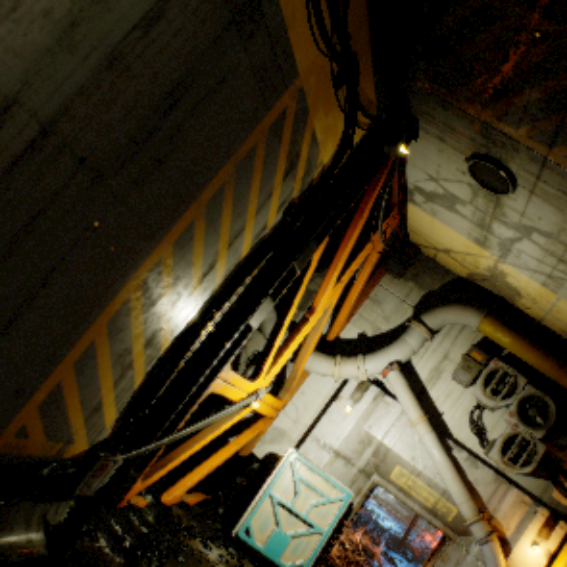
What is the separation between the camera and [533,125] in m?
7.21

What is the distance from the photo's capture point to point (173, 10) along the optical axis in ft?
14.4

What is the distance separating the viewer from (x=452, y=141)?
8.80 metres

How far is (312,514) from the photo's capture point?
38.5 feet

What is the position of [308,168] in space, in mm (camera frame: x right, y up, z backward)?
(339, 1354, -7419)

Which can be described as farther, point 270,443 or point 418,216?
point 270,443

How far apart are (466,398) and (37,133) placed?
10551 millimetres

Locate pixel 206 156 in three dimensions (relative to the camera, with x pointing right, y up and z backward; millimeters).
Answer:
(-644, 1108, -5637)

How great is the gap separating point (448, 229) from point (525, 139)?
13.5ft

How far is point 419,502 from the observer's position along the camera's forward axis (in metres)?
12.2

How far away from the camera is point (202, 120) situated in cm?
530

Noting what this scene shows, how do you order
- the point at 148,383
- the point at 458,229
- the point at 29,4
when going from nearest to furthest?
the point at 29,4 → the point at 148,383 → the point at 458,229

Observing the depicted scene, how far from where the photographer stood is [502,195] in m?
8.88

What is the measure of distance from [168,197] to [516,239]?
6.61m

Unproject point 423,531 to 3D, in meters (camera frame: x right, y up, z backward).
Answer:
(10.09, -17.68, -41.93)

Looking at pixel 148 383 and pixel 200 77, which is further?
pixel 148 383

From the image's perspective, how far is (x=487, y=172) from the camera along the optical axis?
343 inches

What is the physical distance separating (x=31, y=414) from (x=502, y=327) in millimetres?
9302

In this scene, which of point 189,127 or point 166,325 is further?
point 166,325

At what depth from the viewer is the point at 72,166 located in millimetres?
4451

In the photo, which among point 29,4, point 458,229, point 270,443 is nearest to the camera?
point 29,4

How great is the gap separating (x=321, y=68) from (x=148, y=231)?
2.46 meters

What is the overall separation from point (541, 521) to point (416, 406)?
3221 millimetres
